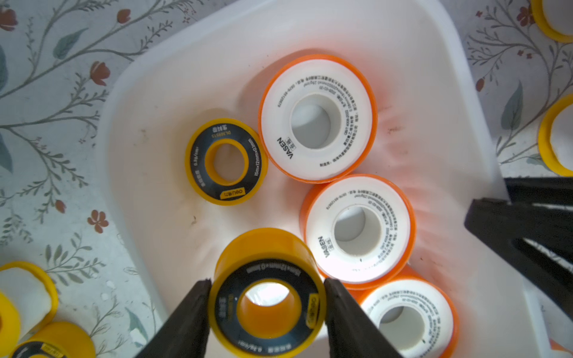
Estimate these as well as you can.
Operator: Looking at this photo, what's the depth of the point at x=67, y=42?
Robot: 14.5 centimetres
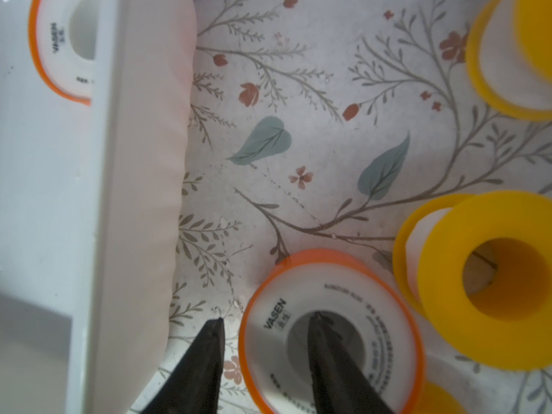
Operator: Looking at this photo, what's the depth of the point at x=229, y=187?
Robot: 12.4 centimetres
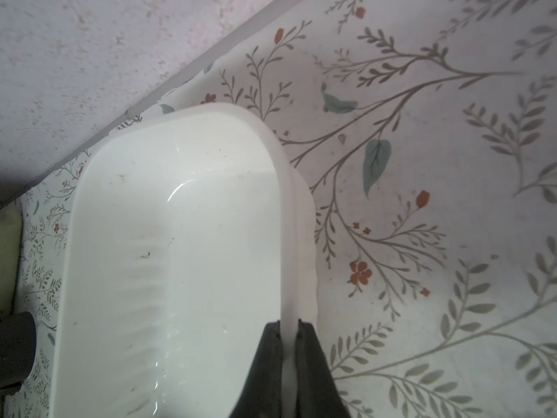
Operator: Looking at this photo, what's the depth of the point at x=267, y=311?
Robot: 16.3 centimetres
